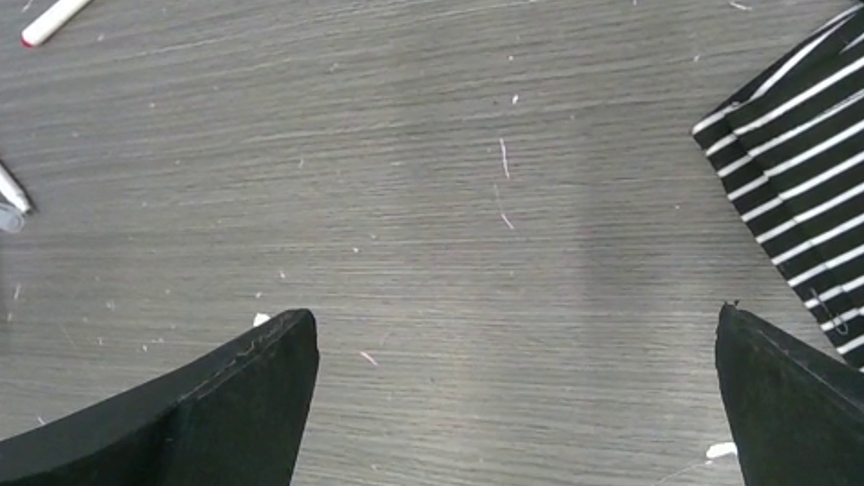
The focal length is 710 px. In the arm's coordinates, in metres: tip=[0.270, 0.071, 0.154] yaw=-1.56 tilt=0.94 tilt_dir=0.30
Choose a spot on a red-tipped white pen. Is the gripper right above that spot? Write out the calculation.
Red-tipped white pen: pixel (11, 193)
Where the gripper would land: (644, 280)
Offset right in the picture ≈ -0.368 m
Offset up in the picture ≈ 0.046 m
Picture right, in the arm's axes = (cos(yaw), sin(yaw)) = (cos(-1.56), sin(-1.56)) = (0.011, -1.000)
Picture up, in the arm's axes = (-sin(yaw), cos(yaw)) = (1.000, 0.011)
Move = offset right × picture right + offset up × picture up = -0.368 × (0.011, -1.000) + 0.046 × (1.000, 0.011) = (0.042, 0.369) m
Target = tip + move = (0.270, 0.071) + (0.042, 0.369) = (0.312, 0.440) m
Distance to move = √(0.042² + 0.369²) = 0.371 m
Lined up (within 0.02 m)? 0.371 ≥ 0.02, so no
